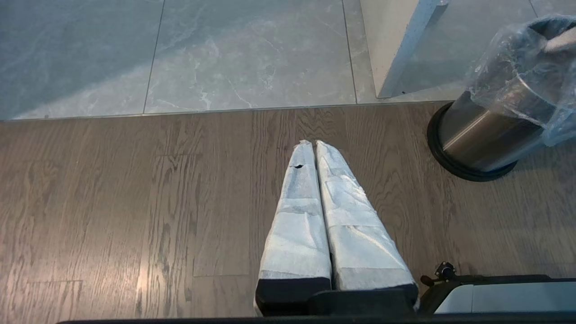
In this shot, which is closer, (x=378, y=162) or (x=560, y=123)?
(x=560, y=123)

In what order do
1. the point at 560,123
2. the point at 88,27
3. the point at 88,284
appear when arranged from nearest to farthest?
the point at 560,123
the point at 88,284
the point at 88,27

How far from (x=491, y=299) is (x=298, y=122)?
1.901ft

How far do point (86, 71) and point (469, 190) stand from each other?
3.825 feet

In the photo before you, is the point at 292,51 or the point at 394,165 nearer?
the point at 394,165

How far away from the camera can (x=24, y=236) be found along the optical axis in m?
0.73

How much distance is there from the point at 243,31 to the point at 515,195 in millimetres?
914

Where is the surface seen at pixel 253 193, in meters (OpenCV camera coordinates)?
(-0.089, 0.068, 0.753)

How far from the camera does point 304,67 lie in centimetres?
89.9

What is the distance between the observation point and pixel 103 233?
2.378 feet

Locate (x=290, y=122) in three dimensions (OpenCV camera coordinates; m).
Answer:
(0.005, -0.126, 0.827)

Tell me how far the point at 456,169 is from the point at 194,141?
2.280 feet

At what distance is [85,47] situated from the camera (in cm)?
95.4

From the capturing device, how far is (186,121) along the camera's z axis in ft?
2.74

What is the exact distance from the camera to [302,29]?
0.96 m

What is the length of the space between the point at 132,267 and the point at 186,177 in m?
0.25

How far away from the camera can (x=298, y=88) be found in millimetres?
870

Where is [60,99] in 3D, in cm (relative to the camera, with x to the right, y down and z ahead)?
(-68.6, -20.4, 87.6)

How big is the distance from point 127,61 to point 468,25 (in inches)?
43.33

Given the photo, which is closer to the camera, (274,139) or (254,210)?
(254,210)

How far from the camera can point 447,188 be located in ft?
2.44

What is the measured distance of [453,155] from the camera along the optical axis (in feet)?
2.41

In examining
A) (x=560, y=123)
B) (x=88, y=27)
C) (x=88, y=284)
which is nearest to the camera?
(x=560, y=123)
